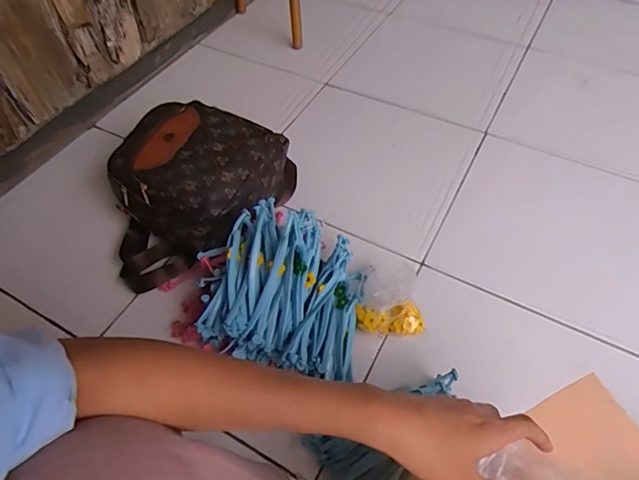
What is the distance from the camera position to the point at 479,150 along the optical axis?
957 millimetres

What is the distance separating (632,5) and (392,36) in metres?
0.68

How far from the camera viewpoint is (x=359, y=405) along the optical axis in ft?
0.95

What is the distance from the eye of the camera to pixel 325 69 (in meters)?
1.14

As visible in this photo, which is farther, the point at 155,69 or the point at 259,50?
the point at 259,50

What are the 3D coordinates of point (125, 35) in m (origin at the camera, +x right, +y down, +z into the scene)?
(-0.430, -0.452, 0.977)

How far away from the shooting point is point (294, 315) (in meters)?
0.64

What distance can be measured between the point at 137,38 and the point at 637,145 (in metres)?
1.13

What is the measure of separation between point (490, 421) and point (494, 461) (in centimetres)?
4.6

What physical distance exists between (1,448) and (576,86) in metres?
1.26

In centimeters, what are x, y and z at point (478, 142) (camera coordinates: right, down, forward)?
(33.4, -20.6, 96.8)

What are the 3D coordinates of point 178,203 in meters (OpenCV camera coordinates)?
(-0.224, -0.058, 0.706)

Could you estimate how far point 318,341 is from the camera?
64.5cm

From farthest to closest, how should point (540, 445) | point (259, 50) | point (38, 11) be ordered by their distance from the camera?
point (259, 50), point (38, 11), point (540, 445)

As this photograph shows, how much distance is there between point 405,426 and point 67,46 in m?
0.96

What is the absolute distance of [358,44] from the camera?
1190mm

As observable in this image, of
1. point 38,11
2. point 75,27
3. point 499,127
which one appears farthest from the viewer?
point 499,127

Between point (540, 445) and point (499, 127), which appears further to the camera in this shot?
point (499, 127)

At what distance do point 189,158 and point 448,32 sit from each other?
849 millimetres

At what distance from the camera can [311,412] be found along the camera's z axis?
0.28m

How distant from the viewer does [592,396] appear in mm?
416

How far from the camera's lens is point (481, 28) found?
4.007 feet

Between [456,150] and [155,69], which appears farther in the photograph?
[155,69]
